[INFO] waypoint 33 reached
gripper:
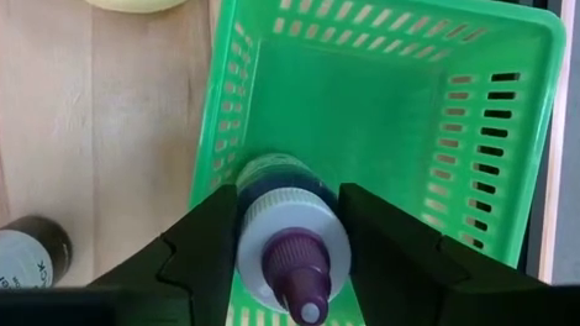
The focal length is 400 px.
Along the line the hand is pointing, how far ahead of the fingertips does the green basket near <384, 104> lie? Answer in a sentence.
The along-axis distance from the fingertips to the green basket near <384, 104> works out to 84 mm.
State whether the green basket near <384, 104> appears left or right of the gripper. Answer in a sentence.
In the photo, the green basket near <384, 104> is found to the right of the gripper.
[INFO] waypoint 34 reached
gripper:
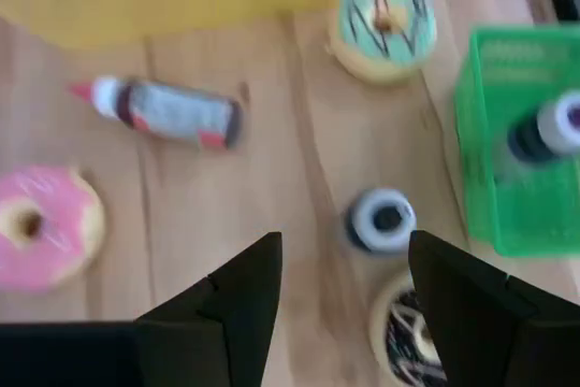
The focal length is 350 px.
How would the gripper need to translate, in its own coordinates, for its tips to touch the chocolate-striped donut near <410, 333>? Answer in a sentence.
To land the fingertips on the chocolate-striped donut near <410, 333>, translate the gripper 46 mm to the right, 106 mm down and 77 mm forward.
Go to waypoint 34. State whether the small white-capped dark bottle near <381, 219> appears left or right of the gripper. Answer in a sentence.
Relative to the end effector, the small white-capped dark bottle near <381, 219> falls on the right.
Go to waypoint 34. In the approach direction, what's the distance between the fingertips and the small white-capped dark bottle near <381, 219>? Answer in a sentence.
The approach depth from the fingertips to the small white-capped dark bottle near <381, 219> is about 51 mm.
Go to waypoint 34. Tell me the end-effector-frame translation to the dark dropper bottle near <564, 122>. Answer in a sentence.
Your fingertips get to the dark dropper bottle near <564, 122> if you move the hand 116 mm to the right, 25 mm up and 84 mm forward.
